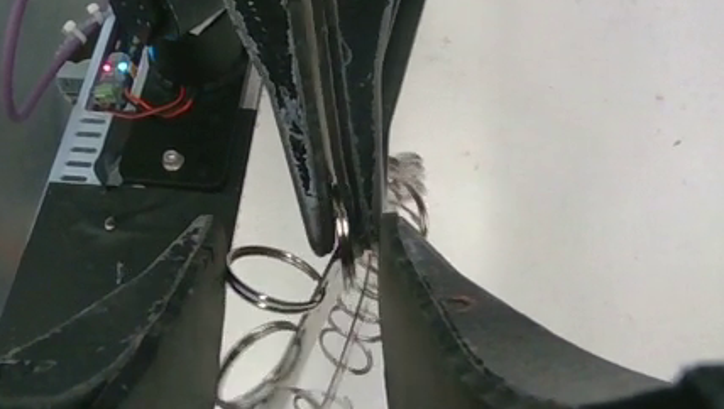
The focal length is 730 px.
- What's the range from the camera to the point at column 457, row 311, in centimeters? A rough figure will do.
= 10
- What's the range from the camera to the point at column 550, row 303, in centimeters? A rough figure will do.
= 43
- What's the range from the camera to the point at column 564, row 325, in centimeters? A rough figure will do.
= 42
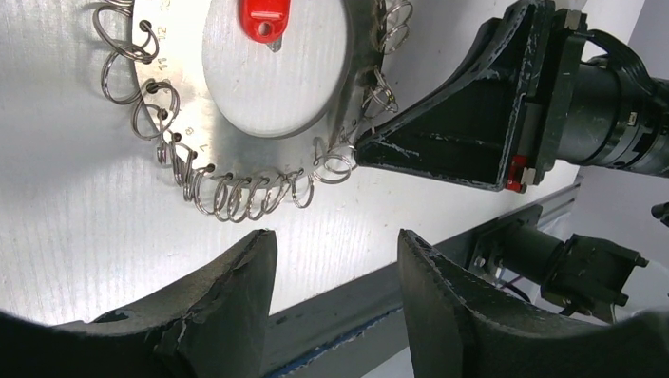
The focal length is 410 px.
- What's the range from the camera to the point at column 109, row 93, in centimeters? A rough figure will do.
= 16
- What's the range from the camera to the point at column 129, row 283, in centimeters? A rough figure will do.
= 19
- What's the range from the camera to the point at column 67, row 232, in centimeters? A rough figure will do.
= 16
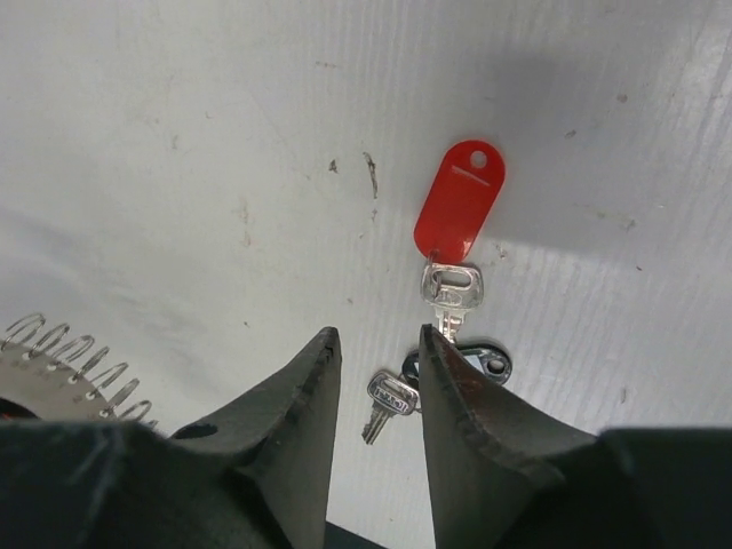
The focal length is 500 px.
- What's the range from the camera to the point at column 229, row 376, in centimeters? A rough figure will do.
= 29
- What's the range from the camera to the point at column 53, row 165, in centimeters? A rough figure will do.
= 27
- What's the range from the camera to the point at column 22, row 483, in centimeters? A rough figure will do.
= 3
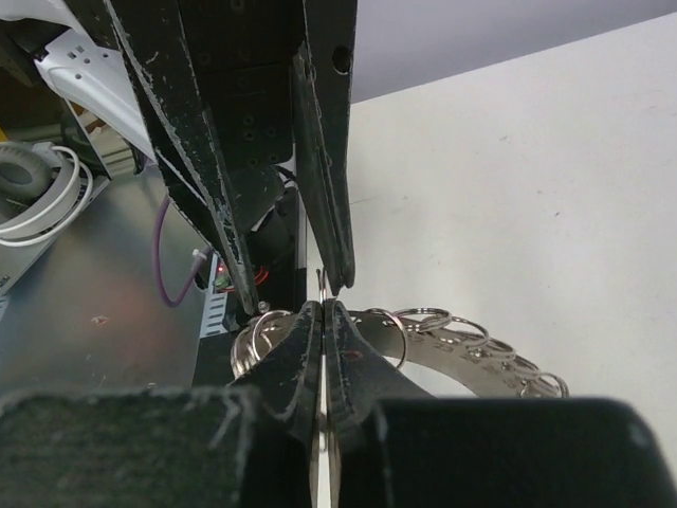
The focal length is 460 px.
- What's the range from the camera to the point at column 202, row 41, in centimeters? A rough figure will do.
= 16
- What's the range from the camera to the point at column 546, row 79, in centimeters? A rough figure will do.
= 60
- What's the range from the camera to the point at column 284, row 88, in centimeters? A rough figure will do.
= 18
